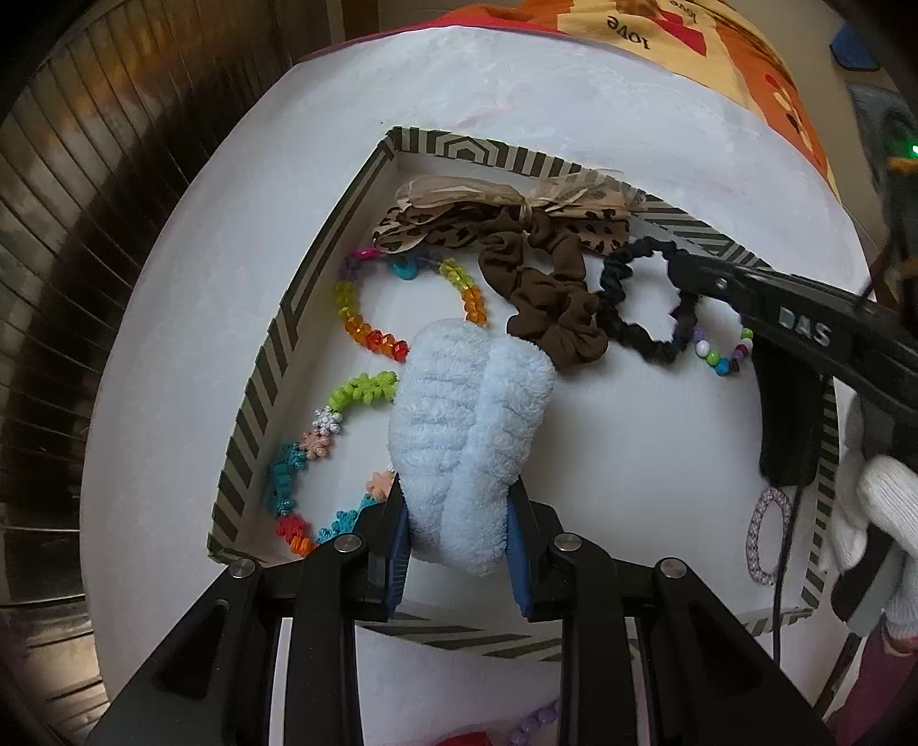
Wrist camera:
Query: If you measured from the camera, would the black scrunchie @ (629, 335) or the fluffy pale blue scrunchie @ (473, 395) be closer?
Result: The fluffy pale blue scrunchie
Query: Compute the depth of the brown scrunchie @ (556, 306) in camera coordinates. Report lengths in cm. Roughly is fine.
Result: Roughly 15 cm
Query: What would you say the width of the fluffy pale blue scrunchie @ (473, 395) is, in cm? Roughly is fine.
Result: Roughly 4 cm
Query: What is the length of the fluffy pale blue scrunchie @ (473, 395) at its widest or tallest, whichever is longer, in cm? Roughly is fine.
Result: Roughly 7 cm
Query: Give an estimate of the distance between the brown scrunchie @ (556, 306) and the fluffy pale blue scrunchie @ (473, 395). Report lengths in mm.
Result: Roughly 68 mm
